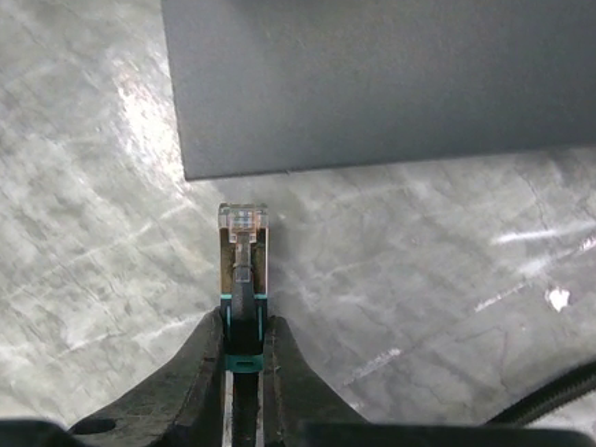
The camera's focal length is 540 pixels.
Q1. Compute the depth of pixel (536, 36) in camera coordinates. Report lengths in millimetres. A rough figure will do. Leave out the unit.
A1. 107

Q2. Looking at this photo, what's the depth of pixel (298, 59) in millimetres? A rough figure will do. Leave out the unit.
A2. 110

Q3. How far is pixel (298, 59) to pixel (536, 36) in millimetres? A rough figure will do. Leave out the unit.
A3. 45

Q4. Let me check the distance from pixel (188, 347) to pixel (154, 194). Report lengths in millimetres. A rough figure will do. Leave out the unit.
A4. 49

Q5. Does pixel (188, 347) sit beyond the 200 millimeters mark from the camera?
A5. No

